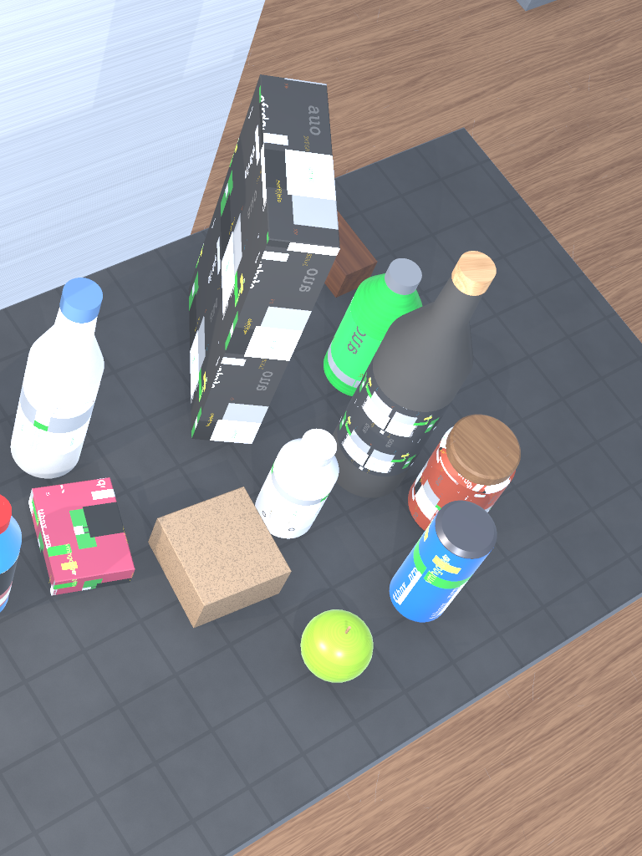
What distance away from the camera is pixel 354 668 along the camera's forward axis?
1304 mm

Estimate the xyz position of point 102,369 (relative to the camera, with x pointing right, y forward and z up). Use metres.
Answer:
(-0.174, 1.270, 0.046)

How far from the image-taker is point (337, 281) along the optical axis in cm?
153.6

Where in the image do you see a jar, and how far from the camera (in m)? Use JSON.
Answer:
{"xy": [466, 467], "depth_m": 1.346}

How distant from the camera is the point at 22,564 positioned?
4.329 feet

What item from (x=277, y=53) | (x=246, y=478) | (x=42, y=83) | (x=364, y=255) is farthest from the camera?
(x=277, y=53)

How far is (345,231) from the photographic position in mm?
1547

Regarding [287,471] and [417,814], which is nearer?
[287,471]

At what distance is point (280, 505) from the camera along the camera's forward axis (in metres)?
1.357

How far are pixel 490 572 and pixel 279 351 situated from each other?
0.295 metres

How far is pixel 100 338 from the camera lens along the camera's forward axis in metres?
1.455

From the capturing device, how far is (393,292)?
4.563 feet

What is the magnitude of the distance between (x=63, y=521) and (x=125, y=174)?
0.865 m

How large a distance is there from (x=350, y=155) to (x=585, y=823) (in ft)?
4.174

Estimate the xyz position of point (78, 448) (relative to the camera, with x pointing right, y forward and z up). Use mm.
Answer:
(-205, 1349, -17)

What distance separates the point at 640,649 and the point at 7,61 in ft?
4.578

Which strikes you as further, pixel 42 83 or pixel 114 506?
pixel 42 83

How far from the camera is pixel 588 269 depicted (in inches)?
115.92
